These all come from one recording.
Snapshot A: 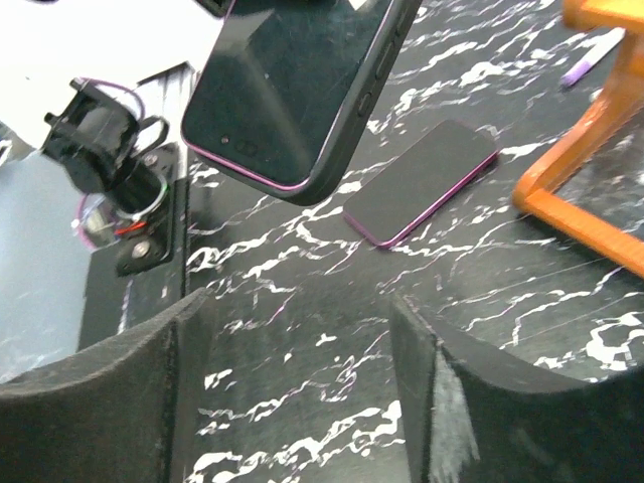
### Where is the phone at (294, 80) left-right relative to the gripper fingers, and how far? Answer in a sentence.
It comes to 1 mm left.

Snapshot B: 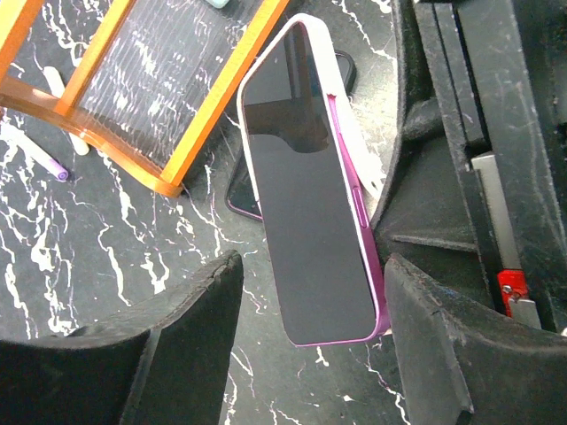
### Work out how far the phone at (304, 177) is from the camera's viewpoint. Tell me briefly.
Approximately 177 mm.

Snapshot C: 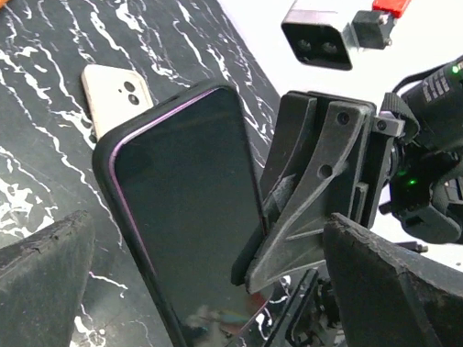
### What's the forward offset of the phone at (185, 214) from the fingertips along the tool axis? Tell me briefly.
15 mm along the approach axis.

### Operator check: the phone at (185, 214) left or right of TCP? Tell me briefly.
Left!

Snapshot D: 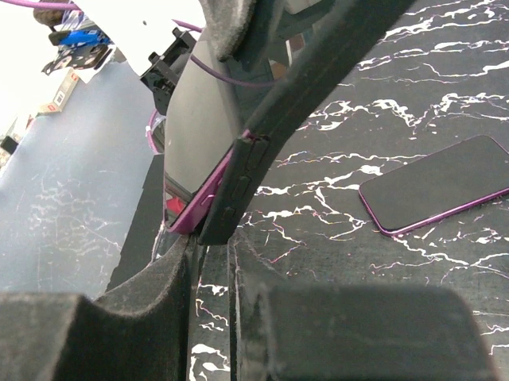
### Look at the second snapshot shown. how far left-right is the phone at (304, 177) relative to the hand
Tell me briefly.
Probably 4 mm left.

